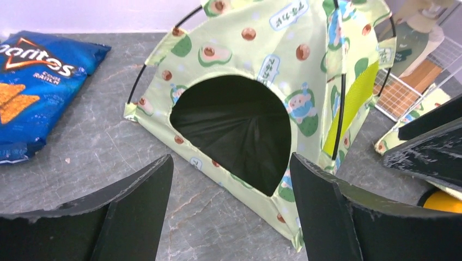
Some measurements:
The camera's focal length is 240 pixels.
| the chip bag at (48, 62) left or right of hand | Left. |
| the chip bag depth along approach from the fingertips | 28 centimeters. |
